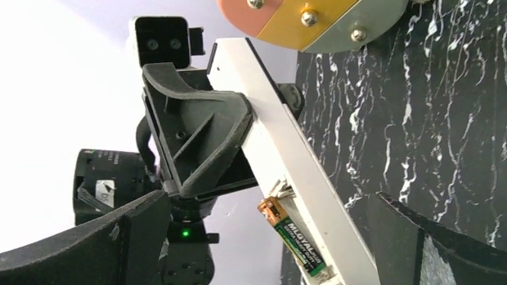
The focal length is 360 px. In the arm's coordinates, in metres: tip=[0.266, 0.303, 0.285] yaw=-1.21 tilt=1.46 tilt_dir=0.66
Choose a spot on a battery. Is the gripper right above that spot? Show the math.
Battery: at (309, 258)
Going straight down, the gripper lands at: (313, 204)
Error right in the image ≈ -0.014 m
Error up in the image ≈ -0.022 m
Image right, in the arm's axes = (cos(yaw), sin(yaw)) = (cos(-1.21), sin(-1.21)) = (0.353, -0.936)
Image up, in the arm's axes = (-sin(yaw), cos(yaw)) = (0.936, 0.353)
Move = error right · image right + error up · image up = -0.014 · (0.353, -0.936) + (-0.022) · (0.936, 0.353) = (-0.026, 0.005) m
Goal = tip + move = (0.266, 0.303) + (-0.026, 0.005) = (0.240, 0.308) m
Distance to move = √((-0.026)² + 0.005²) = 0.026 m
Lined up (within 0.02 m)? 0.026 ≥ 0.02, so no
